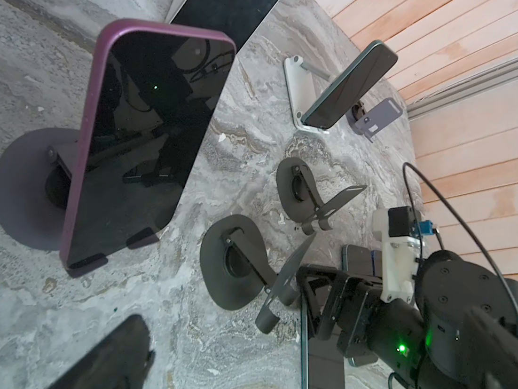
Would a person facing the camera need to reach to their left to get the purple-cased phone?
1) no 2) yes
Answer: 1
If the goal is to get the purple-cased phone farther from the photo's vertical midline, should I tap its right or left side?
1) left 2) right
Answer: 2
